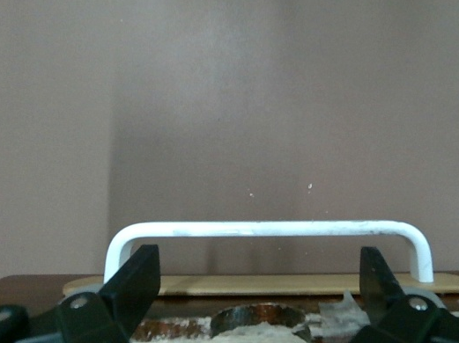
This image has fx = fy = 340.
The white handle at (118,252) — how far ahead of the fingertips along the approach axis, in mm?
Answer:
17 millimetres or so.
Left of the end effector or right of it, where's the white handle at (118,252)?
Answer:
I'm going with left.
